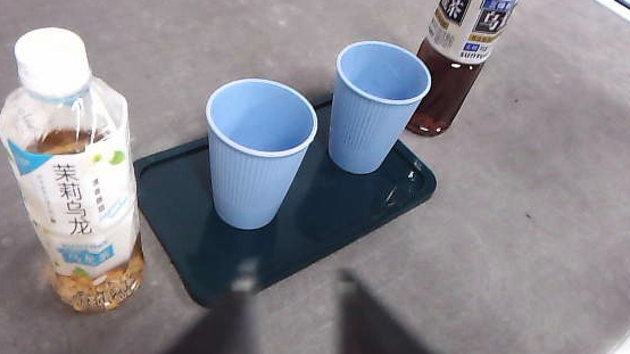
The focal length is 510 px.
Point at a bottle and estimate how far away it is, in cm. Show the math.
Location: (63, 124)
Edge pixels: (20, 188), (128, 149)
Span in pixels = sqrt((128 - 20)^2 + (188 - 149)^2) = 115 px
Physical span: about 5.9 cm
Distance from the camera = focal length * physical span / span in pixels = 510 * 5.9 / 115 = 26.2 cm
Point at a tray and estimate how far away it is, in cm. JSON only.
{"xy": [332, 206], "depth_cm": 47.5}
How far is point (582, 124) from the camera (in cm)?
63.6
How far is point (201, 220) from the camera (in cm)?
44.0
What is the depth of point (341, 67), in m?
0.452
